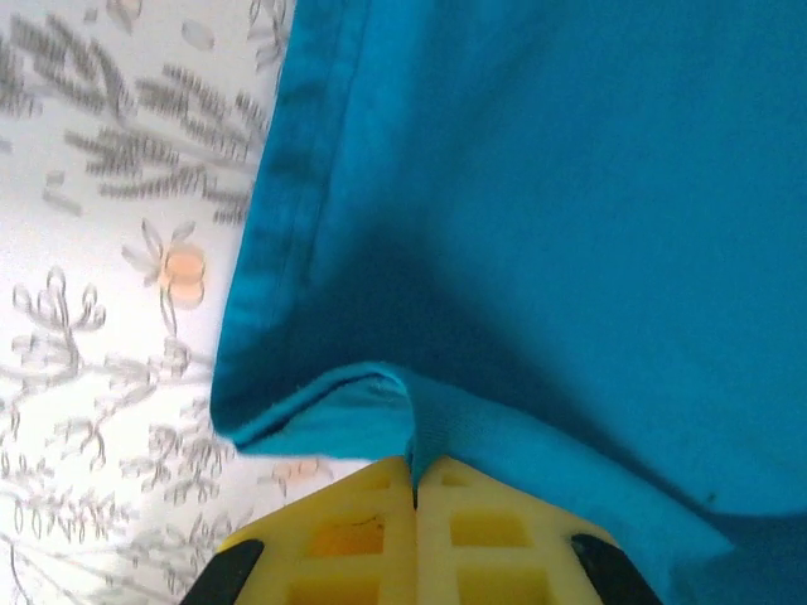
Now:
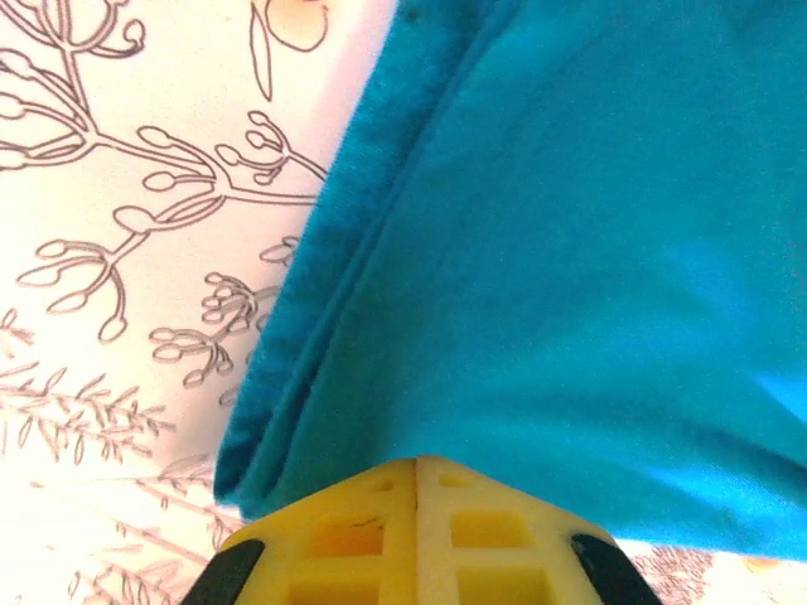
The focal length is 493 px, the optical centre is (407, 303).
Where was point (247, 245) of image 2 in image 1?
[172, 409]
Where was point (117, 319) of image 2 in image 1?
[100, 458]
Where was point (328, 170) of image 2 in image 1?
[215, 363]
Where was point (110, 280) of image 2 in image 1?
[95, 437]
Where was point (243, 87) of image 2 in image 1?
[161, 330]
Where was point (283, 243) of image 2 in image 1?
[193, 405]
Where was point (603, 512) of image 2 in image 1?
hidden
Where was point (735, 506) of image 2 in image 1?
hidden
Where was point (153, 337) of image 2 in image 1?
[121, 465]
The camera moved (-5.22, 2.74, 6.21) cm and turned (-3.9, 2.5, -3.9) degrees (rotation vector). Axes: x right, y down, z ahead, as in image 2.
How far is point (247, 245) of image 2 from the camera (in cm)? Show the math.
Same point in image 1: (172, 409)
Lens distortion: small
Without the rotation = (172, 409) rotated by (3.9, -2.5, 3.9) degrees = (142, 359)
Shift in y = 359 - 245 = 114 px
Pixels from centre = 359 - 303 = 56 px
Depth = (focal length · move down - pixels from centre · move ahead) / shift = (493 · 2.74 - 56 · 6.21) / 114 = (1350.82 - 347.76) / 114 = 1003.06 / 114 = 8.8 cm
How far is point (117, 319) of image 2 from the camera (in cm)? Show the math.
Same point in image 1: (100, 458)
Lens distortion: small
Without the rotation = (100, 458) rotated by (3.9, -2.5, 3.9) degrees = (66, 404)
Shift in y = 404 - 319 = 85 px
Pixels from centre = 404 - 303 = 101 px
Depth = (focal length · move down - pixels from centre · move ahead) / shift = (493 · 2.74 - 101 · 6.21) / 85 = (1350.82 - 627.21) / 85 = 723.61 / 85 = 8.5 cm
